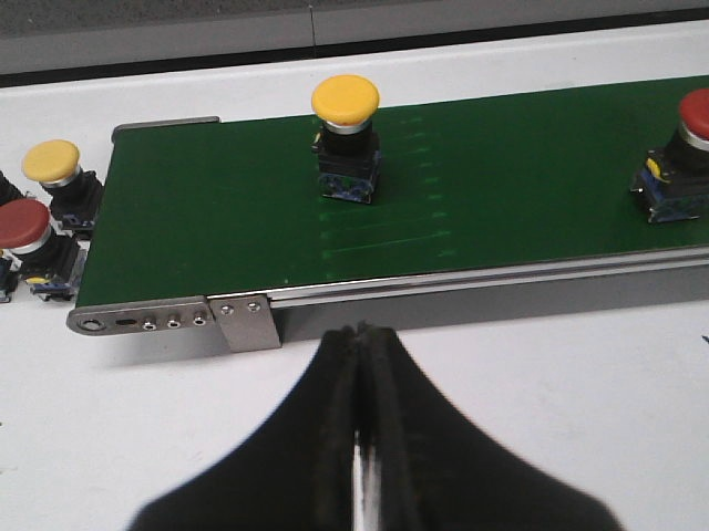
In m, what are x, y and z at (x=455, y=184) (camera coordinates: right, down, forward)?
(0.066, -0.037, 0.358)

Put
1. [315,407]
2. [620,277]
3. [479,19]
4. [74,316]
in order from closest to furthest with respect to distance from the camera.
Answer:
1. [315,407]
2. [74,316]
3. [620,277]
4. [479,19]

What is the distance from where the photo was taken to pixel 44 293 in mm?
381

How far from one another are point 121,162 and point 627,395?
0.37m

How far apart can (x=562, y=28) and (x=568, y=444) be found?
430 mm

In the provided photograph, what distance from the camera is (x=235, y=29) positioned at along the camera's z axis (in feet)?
1.73

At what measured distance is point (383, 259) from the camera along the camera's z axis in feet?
1.06

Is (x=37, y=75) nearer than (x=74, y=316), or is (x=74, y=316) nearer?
(x=74, y=316)

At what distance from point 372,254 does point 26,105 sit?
40.4 cm

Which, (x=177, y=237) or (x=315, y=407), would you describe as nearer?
(x=315, y=407)

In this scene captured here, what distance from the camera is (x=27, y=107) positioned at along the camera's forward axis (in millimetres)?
522

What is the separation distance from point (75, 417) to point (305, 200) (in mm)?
198

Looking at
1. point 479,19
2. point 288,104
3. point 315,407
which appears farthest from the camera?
point 479,19

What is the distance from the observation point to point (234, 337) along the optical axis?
1.146ft

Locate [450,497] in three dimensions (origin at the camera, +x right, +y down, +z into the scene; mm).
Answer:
(11, 28, 61)

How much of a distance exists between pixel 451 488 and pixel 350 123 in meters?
0.25

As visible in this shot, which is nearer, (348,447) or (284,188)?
(348,447)

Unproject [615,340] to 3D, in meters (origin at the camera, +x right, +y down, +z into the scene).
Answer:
(0.172, 0.066, 0.363)

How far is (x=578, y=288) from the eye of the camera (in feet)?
1.27

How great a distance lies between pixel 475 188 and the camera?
0.35 meters

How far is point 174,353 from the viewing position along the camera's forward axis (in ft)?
1.21

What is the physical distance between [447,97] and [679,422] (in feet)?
1.07

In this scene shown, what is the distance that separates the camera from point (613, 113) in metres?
0.39
